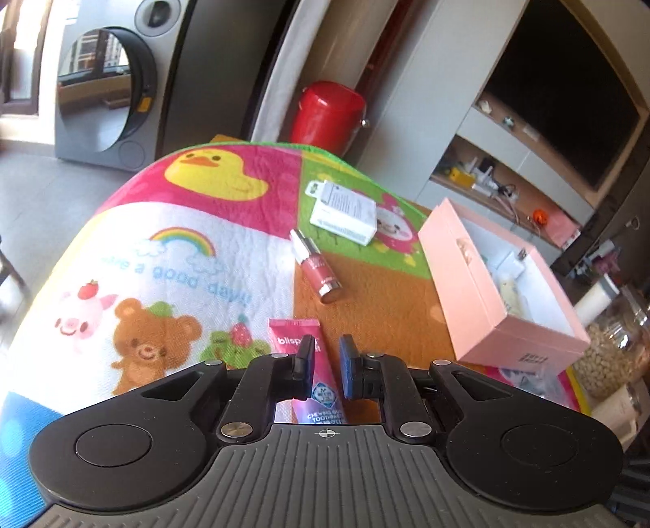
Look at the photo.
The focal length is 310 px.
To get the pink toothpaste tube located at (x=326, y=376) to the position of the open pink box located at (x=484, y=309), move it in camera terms 5.4 inches to the right, 1.2 inches up and 2.3 inches forward.
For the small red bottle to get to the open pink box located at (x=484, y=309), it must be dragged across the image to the right.
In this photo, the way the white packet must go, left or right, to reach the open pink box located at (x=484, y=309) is right.
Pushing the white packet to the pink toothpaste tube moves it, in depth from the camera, closer
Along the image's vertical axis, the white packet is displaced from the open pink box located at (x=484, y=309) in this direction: up.
